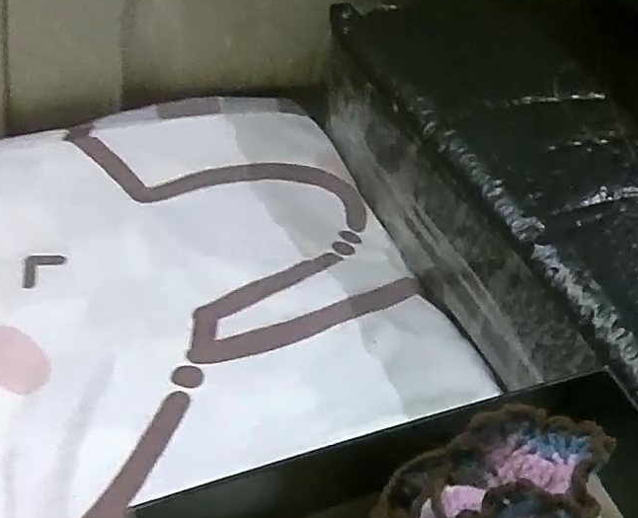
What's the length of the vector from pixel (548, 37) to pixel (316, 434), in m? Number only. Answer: 0.288
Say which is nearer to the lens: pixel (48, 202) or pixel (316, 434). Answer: pixel (316, 434)
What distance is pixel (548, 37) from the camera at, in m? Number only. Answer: 0.432
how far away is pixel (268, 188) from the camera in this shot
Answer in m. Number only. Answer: 0.415
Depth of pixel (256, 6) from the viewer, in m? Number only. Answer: 0.427
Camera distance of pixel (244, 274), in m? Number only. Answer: 0.365
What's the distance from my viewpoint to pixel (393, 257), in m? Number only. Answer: 0.402
